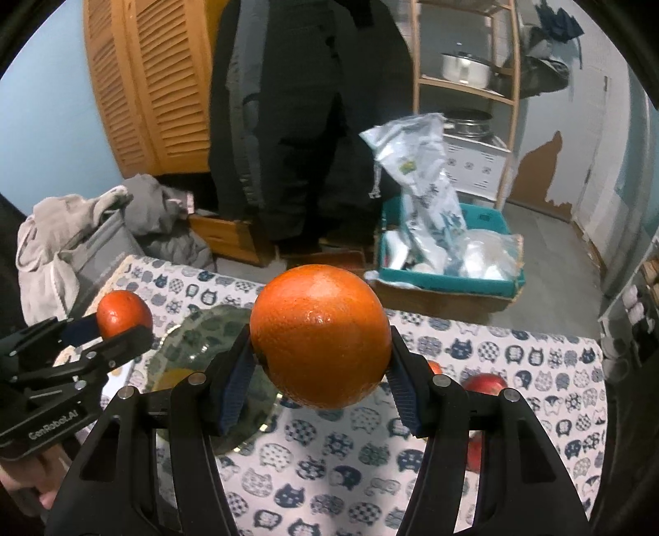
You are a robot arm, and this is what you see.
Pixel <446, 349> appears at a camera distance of 13.6 inches.
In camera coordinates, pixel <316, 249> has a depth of 37.0 inches.
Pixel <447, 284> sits 18.9 inches from the camera.
